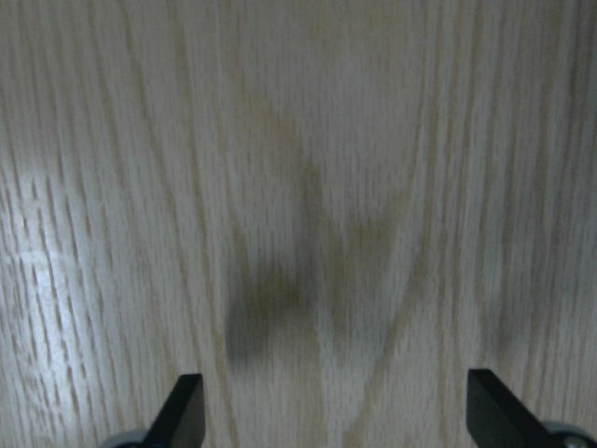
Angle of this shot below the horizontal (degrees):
77 deg
